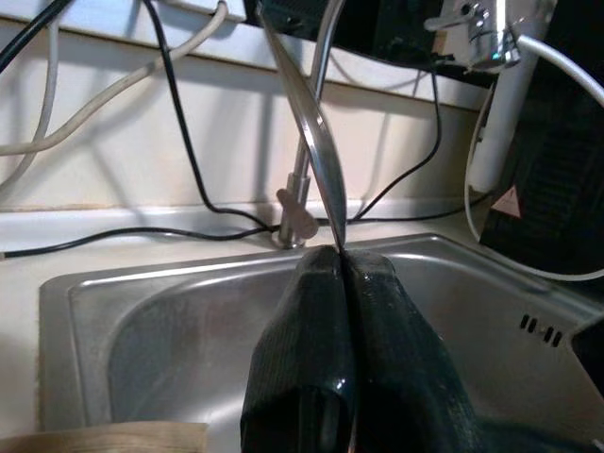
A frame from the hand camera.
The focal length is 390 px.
Taking pixel column 135, row 335 as the closer one, how much farther is pixel column 220, row 198? Answer in inches. Round it. Reply in plain English.
Answer:
About 7 in.
i need the depth for pixel column 105, row 313
Answer in inches. Round it. Reply in plain English.
Answer:
It's 12 in away.
is pixel column 138, row 145 behind pixel column 104, row 38 depth-wise
Answer:
yep
Report the depth value at pixel column 319, row 72. Answer in inches. Round it. Reply in plain English.
Answer:
The camera is 16 in from pixel column 319, row 72.
Let me check the distance from pixel column 138, row 145 to pixel column 105, row 313. Answer in inches. Round it. Reply in plain English.
Answer:
Roughly 7 in.
pixel column 584, row 125 further than 7.8 in from cam
Answer:
yep
Work out how far pixel column 104, row 38 is from pixel column 220, row 198. Answer in inches. Round it. Reply in plain English.
Answer:
Estimated: 8 in.
